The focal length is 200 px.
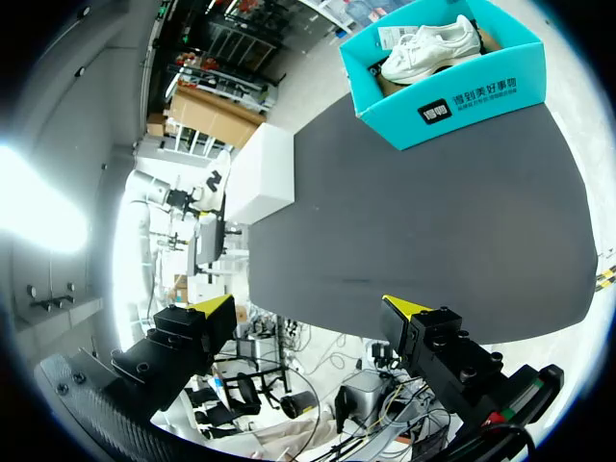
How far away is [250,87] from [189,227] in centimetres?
296.4

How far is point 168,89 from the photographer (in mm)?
3049

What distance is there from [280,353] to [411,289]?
2.023 meters

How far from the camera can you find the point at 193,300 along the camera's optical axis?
3.323 m

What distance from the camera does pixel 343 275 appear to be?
19.61 inches

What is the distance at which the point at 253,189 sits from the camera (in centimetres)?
65.3

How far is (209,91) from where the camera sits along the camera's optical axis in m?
2.589

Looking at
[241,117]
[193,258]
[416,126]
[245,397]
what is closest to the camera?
[416,126]

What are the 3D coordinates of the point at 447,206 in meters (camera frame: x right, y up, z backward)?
(0.255, 0.038, -0.316)

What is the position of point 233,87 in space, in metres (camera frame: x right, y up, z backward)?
(-1.326, 2.437, -2.755)

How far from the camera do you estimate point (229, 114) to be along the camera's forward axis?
9.660 ft

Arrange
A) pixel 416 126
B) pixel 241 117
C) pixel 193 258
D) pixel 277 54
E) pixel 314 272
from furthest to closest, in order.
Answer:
pixel 277 54 → pixel 241 117 → pixel 193 258 → pixel 314 272 → pixel 416 126

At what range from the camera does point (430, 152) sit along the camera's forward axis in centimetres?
34.6

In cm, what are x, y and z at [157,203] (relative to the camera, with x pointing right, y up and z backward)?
(-59.3, 9.2, -62.9)

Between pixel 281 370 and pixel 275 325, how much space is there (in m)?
0.535

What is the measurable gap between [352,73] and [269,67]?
17.020ft

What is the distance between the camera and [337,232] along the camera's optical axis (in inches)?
20.92

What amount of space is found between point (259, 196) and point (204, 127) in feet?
11.518

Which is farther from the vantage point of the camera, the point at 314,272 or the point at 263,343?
the point at 263,343

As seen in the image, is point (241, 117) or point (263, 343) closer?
point (263, 343)

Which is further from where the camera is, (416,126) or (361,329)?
(361,329)

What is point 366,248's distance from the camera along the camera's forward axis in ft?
1.489
